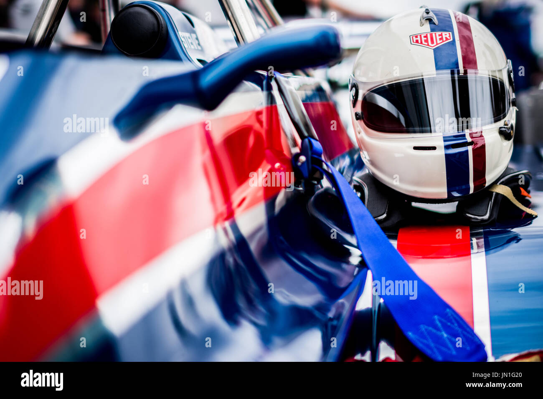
How far from the camera would you say the racing helmet near (434, 104) is (cm)? Answer: 101.0 cm
Could you work out the distance between the racing helmet near (434, 104) and the dark tinted visor near (436, 104) (cm)? Answer: 0.3 cm
Between point (285, 261) and the side mirror near (234, 71), how far is it (cm)? Answer: 24.3 cm
Estimate the camera's range to point (201, 140). Give it in cm. Answer: 80.7 cm
Is the dark tinted visor more than 200 cm from where the picture was taken? Answer: No
Of the two, point (367, 94) and the side mirror, which is closest to the camera? Answer: The side mirror
Tell me if point (41, 87) is nearer to the camera than 200 cm. Answer: Yes
Is the separation between point (285, 261) and the camera under 60 cm? Answer: No
